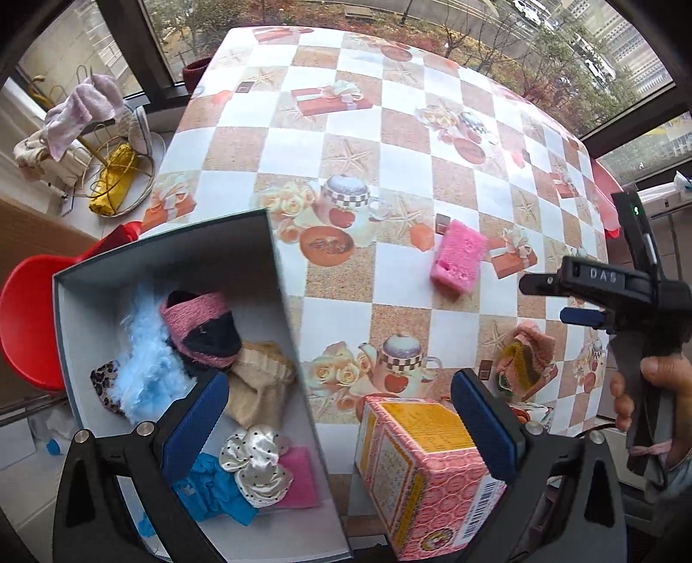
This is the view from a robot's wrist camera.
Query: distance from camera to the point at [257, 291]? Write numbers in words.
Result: twenty-four centimetres
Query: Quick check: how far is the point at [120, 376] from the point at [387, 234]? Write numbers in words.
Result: twenty-eight centimetres
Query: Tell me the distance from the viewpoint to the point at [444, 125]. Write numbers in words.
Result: twenty-nine centimetres
